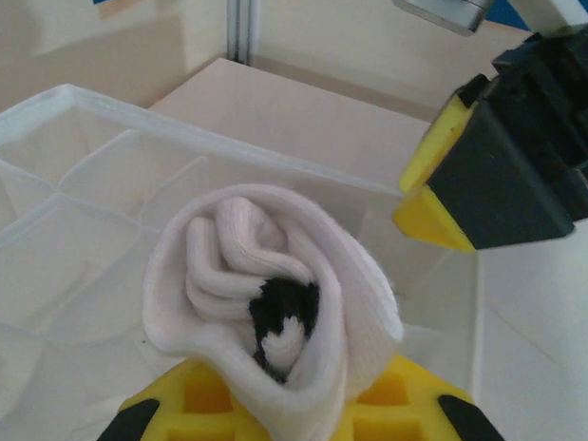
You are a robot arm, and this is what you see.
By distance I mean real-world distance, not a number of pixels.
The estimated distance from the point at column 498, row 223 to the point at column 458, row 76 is 48 centimetres.
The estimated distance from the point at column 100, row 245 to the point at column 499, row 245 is 23 centimetres.
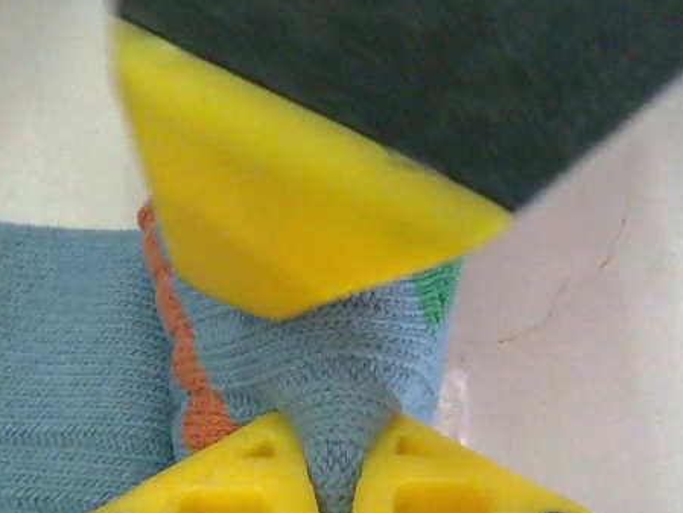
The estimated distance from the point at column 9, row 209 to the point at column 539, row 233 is 14 centimetres.
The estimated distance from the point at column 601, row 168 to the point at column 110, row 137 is 14 centimetres.
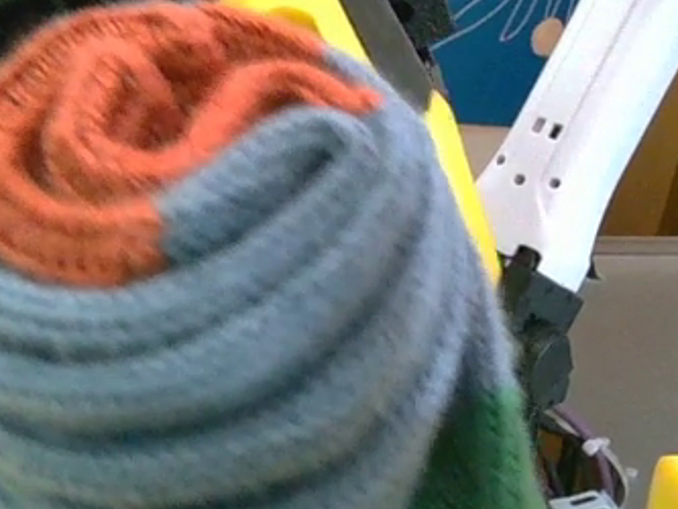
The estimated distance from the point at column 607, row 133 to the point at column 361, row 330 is 35 centimetres.
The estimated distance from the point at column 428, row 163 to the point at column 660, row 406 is 58 centimetres.
